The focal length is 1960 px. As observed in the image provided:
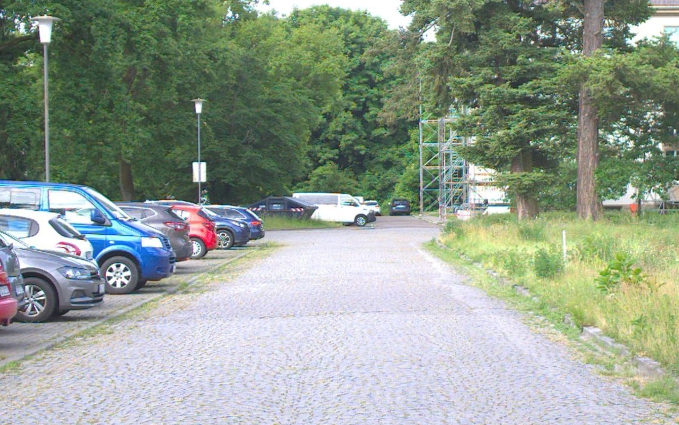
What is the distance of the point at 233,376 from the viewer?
54.8 ft

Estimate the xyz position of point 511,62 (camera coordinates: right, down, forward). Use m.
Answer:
(6.76, -5.85, 76.71)

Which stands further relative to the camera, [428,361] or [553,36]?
[553,36]

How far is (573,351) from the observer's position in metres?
19.9

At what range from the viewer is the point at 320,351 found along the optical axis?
63.5ft

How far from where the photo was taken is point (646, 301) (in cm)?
2337

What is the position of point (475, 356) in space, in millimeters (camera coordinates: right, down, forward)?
(1291, 1364, 18603)

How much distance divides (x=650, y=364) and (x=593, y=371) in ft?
2.53

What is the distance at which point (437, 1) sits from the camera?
76.6 m

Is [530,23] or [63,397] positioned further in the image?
[530,23]

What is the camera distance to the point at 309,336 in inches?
849

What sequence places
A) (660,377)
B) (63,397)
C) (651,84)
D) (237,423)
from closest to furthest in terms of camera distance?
(237,423), (63,397), (660,377), (651,84)

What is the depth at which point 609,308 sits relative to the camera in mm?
22956

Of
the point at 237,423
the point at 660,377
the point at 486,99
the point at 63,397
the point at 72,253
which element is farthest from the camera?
the point at 486,99

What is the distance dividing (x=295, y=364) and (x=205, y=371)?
937 mm

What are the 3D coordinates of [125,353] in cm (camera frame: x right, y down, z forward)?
(-219, 144, 2001)

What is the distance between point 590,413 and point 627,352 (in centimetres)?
611

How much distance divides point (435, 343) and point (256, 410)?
650 cm

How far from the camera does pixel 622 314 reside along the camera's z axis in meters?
21.7

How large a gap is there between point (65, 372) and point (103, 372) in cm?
45

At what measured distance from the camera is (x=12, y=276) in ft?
68.3

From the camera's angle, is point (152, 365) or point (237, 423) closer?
point (237, 423)

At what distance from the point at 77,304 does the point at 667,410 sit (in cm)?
1291
